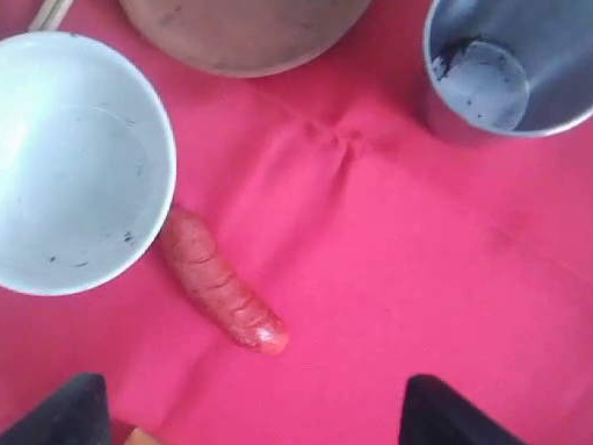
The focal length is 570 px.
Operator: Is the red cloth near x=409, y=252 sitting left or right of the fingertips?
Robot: Right.
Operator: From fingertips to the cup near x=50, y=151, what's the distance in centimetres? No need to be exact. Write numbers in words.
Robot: Twenty-five centimetres.
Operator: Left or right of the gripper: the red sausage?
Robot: Left.
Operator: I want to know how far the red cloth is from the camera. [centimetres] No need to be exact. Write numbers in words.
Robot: Thirty-one centimetres.
